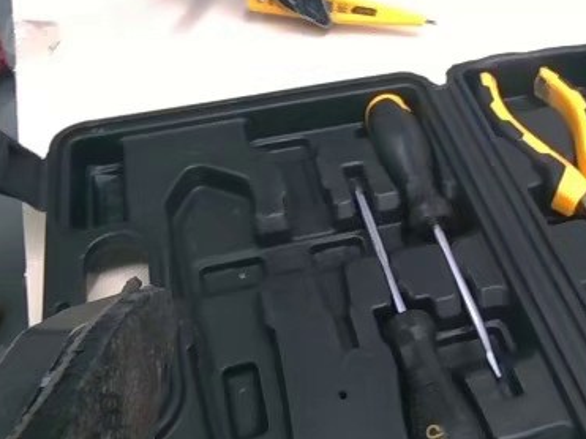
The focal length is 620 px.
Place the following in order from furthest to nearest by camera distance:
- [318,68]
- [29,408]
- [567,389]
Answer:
[318,68]
[567,389]
[29,408]

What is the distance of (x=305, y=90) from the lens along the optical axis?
0.314 m

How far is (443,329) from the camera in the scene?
23.7 cm

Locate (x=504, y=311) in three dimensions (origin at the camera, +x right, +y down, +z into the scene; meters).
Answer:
(0.083, 0.036, 0.239)

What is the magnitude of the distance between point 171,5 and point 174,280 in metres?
0.234

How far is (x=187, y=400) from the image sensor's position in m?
0.223

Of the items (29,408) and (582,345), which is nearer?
(29,408)

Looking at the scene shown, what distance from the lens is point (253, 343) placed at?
0.245 meters

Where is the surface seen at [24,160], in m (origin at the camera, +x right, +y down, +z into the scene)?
(-0.116, -0.025, 0.282)

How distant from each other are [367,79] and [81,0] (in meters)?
0.219

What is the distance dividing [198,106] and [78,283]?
10.7 cm

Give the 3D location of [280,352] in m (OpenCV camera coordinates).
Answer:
(-0.005, 0.049, 0.230)

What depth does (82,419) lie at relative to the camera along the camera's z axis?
0.068 m

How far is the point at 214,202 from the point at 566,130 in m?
0.173

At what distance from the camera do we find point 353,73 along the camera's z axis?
36.5 centimetres

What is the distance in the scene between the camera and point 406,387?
8.64 inches

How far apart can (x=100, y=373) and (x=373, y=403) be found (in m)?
0.160

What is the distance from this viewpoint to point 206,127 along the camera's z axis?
31.2 centimetres

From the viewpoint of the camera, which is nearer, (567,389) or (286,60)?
(567,389)

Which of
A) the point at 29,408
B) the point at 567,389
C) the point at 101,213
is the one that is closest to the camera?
the point at 29,408

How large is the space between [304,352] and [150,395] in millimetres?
145

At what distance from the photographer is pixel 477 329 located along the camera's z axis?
0.234 metres
